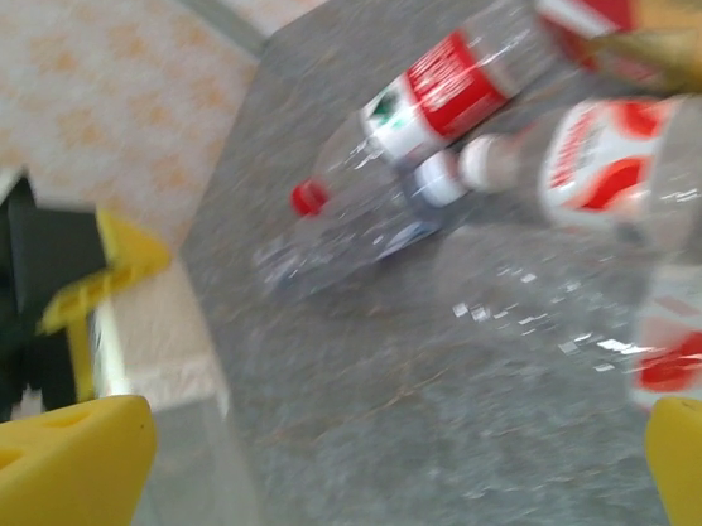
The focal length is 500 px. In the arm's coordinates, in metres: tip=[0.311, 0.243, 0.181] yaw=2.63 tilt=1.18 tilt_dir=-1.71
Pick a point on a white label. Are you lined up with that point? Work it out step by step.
White label: at (605, 146)
Going straight down, the gripper lands at: (676, 492)
Offset right in the image: about 0.028 m (measured parallel to the ground, though from here the point appears left of the landing spot)
Offset up in the image: about 0.125 m
Image right, in the arm's axes = (cos(yaw), sin(yaw)) = (cos(2.63), sin(2.63)) = (-0.872, 0.490)
Image up, in the arm's axes = (-sin(yaw), cos(yaw)) = (-0.490, -0.872)
Move = offset right * image right + offset up * image up = 0.028 * (-0.872, 0.490) + 0.125 * (-0.490, -0.872) = (-0.086, -0.095) m
New position = tip + move = (0.311, 0.243) + (-0.086, -0.095) = (0.225, 0.148) m
Distance to move = sqrt((-0.086)^2 + (-0.095)^2) = 0.128 m
Lined up (within 0.02 m)? 0.128 >= 0.02, so no
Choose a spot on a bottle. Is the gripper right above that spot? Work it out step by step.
Bottle: at (496, 54)
Going straight down, the gripper lands at: (676, 492)
Offset right in the image: about -0.016 m
Offset up in the image: about 0.237 m
Image right, in the arm's axes = (cos(yaw), sin(yaw)) = (cos(2.63), sin(2.63)) = (-0.872, 0.490)
Image up, in the arm's axes = (-sin(yaw), cos(yaw)) = (-0.490, -0.872)
Move = offset right * image right + offset up * image up = -0.016 * (-0.872, 0.490) + 0.237 * (-0.490, -0.872) = (-0.102, -0.215) m
New position = tip + move = (0.311, 0.243) + (-0.102, -0.215) = (0.209, 0.028) m
Distance to move = sqrt((-0.102)^2 + (-0.215)^2) = 0.238 m
Lined up (within 0.02 m)? 0.238 >= 0.02, so no
